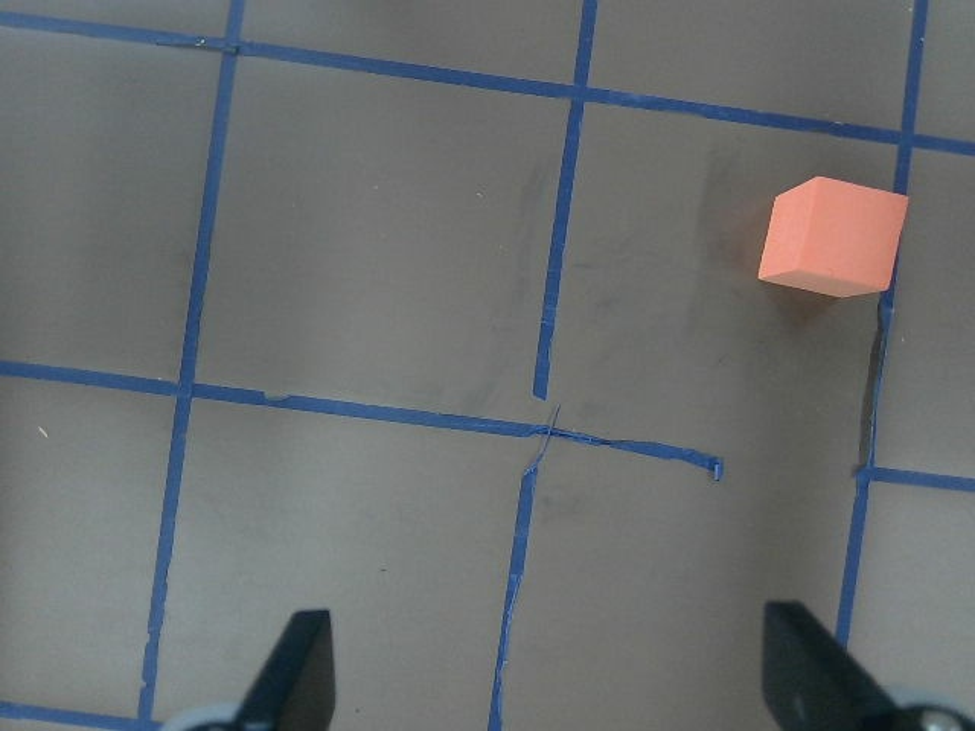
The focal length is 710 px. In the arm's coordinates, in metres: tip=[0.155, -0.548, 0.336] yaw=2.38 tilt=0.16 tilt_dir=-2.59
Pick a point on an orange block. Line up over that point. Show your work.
Orange block: at (834, 229)
Where the gripper would land: (494, 474)
Gap right in the picture ≈ 0.212 m
Gap up in the picture ≈ 0.153 m
Picture right, in the arm's axes = (cos(yaw), sin(yaw)) = (cos(2.38), sin(2.38)) = (-0.724, 0.690)
Picture up, in the arm's axes = (-sin(yaw), cos(yaw)) = (-0.690, -0.724)
Move = gap right * picture right + gap up * picture up = 0.212 * (-0.724, 0.690) + 0.153 * (-0.690, -0.724) = (-0.259, 0.036) m
Target = tip + move = (0.155, -0.548) + (-0.259, 0.036) = (-0.104, -0.512) m
Distance to move = sqrt((-0.259)^2 + 0.036^2) = 0.261 m
Already lined up (within 0.02 m)? 0.261 >= 0.02, so no
